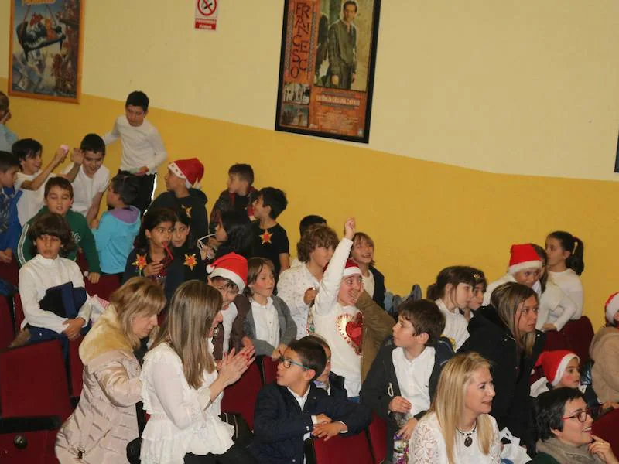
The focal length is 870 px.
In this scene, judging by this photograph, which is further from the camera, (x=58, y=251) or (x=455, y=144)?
(x=455, y=144)

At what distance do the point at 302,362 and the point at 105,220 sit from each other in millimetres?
3078

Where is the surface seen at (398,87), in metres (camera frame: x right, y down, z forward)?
(0.78, -1.27, 7.59)

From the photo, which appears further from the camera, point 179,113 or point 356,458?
point 179,113

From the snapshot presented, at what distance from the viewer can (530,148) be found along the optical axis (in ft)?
23.0

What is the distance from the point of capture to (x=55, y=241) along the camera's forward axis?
17.7 ft

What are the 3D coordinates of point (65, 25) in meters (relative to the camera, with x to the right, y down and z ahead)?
(-2.85, -2.41, 10.07)

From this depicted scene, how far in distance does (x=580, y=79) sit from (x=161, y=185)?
461cm

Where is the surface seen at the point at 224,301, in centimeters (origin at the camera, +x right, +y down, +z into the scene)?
(-50, 41, 512)

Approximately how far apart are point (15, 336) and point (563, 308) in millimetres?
3940

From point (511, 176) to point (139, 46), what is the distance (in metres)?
4.47

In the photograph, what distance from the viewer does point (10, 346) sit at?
4.64 meters

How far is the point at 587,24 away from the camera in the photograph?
6691 mm

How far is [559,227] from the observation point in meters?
6.99

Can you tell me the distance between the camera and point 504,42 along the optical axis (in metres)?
7.02

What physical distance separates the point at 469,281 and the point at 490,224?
1.87 metres

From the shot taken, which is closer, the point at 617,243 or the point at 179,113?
the point at 617,243

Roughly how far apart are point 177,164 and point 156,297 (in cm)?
368

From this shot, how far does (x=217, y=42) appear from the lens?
8770mm

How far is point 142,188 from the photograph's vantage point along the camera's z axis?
8.78 meters

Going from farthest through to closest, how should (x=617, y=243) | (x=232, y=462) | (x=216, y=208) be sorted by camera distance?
1. (x=216, y=208)
2. (x=617, y=243)
3. (x=232, y=462)

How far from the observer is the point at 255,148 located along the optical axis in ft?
28.1

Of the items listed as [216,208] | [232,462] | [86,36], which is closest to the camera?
[232,462]
